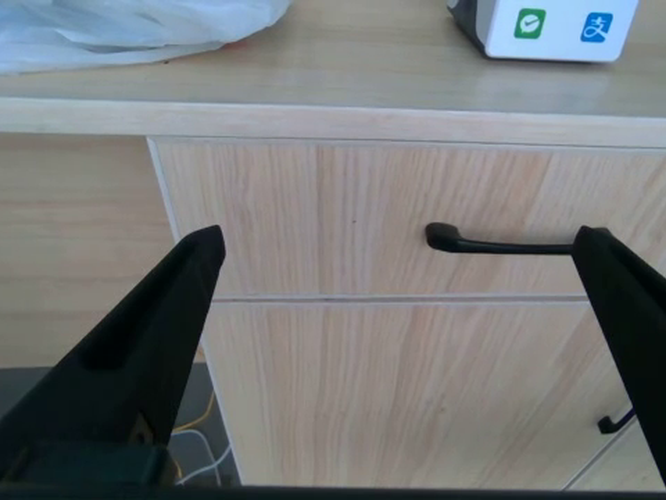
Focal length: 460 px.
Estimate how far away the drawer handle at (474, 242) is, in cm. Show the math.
Actual span ~ 8.1 cm
Edge pixels: (425, 234), (547, 255)
Span in pixels = sqrt((547 - 425)**2 + (255 - 234)**2) = 124 px
Distance from the camera = focal length * actual span / span in pixels = 460 * 8.1 / 124 = 30.0 cm
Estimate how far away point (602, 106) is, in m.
0.258
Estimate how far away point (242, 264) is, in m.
0.302
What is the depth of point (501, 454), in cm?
54.2
